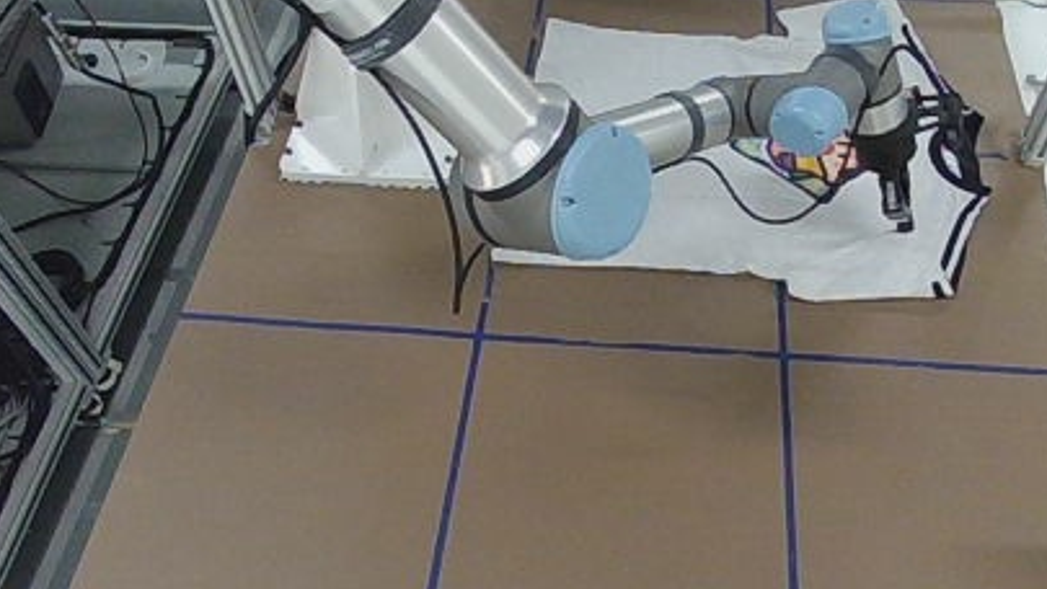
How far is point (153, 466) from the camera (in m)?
1.141
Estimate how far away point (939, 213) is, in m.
1.383
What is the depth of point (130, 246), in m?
2.304
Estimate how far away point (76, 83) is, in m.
2.639
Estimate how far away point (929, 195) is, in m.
1.412
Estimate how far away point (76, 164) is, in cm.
247.1
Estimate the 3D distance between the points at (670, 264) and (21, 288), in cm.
133.9
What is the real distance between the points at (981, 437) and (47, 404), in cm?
187.6
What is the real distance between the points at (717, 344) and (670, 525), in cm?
27.2
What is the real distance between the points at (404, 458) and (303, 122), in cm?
61.8
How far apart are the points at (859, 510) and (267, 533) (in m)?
0.684
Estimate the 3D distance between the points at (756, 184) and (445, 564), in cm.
71.8
